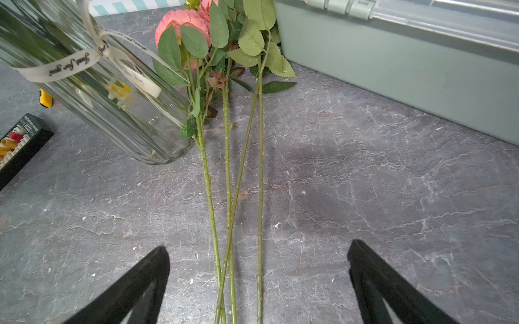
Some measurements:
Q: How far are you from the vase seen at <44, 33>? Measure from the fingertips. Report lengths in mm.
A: 196 mm
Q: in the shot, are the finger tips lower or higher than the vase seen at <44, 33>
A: lower
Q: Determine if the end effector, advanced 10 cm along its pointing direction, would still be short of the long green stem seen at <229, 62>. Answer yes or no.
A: yes
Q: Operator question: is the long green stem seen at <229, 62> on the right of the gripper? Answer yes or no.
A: no
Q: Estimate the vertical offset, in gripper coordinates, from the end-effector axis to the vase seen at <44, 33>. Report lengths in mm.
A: up 103 mm
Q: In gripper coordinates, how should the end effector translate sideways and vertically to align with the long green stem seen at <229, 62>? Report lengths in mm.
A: left 44 mm; up 84 mm
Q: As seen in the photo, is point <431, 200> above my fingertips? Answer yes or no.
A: yes
